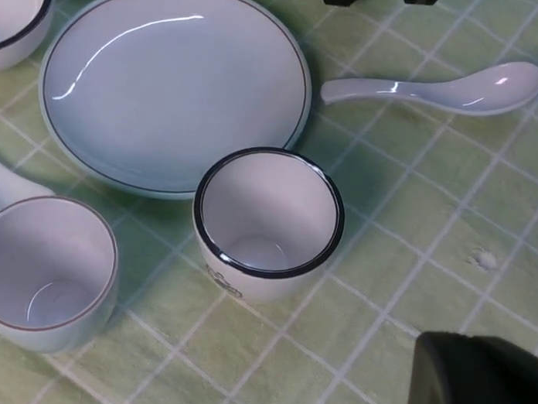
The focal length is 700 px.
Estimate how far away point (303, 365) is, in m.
0.394
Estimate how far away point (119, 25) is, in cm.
50.0
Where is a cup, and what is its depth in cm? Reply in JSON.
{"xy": [268, 213], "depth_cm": 40.4}
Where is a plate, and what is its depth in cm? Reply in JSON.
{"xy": [175, 83], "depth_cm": 48.5}
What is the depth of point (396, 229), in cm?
44.0
